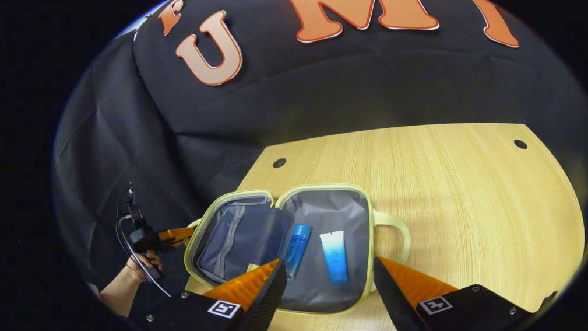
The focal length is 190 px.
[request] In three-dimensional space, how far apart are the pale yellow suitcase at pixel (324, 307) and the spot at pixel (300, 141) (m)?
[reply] 0.67 m
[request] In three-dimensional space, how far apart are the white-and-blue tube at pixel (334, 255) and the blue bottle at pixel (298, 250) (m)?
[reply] 0.07 m
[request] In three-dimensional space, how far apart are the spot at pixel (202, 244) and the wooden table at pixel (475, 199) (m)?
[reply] 0.68 m
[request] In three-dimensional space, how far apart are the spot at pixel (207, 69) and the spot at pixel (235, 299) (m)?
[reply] 0.71 m
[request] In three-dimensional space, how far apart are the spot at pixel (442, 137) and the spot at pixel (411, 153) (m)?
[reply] 0.14 m
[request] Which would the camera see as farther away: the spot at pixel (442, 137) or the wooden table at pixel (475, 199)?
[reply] The spot at pixel (442, 137)
